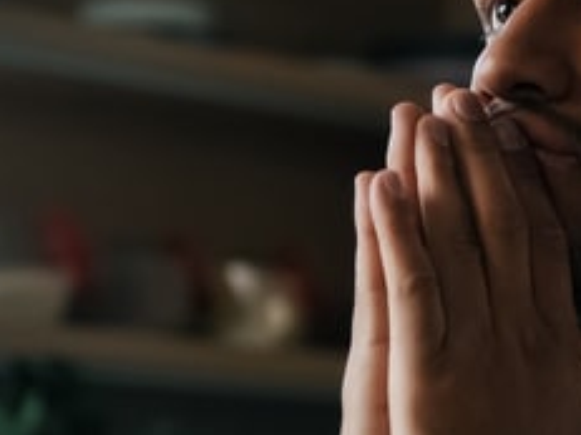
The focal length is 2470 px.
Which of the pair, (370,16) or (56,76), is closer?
(56,76)

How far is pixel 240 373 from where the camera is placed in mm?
3436

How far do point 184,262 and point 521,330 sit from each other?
2225 mm

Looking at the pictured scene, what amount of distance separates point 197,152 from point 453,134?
8.33 feet

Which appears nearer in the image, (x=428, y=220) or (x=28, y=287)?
(x=428, y=220)

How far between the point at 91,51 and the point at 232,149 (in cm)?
69

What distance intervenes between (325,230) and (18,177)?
707 mm

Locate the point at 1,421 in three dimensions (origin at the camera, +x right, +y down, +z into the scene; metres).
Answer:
(-0.35, 0.25, 3.01)

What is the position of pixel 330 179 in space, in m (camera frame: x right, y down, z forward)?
(0.07, -0.06, 4.07)

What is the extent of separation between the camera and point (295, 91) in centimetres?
351

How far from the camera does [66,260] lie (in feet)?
10.7

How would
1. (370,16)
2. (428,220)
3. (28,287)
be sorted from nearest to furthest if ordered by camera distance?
1. (428,220)
2. (28,287)
3. (370,16)

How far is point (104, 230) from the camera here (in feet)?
11.9

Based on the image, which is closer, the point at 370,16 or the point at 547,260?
the point at 547,260

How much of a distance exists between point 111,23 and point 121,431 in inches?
25.1

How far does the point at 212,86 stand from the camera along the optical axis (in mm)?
3408

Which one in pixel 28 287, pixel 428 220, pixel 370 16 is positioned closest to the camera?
pixel 428 220

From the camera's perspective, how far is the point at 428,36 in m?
4.02

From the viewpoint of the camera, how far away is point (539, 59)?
4.37 feet

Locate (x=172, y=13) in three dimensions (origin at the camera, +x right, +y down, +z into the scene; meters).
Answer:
(-0.16, -0.28, 3.37)

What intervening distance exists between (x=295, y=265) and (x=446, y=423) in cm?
249

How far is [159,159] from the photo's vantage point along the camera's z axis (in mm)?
3724

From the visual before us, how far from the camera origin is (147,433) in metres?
3.67
